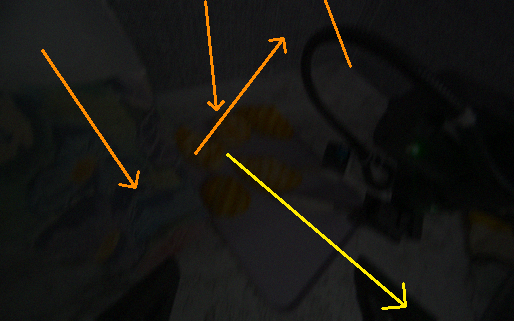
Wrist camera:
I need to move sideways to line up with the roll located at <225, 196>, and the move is sixty-three millimetres to the left.
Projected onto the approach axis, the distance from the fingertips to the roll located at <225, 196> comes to one hundred eighty-six millimetres.
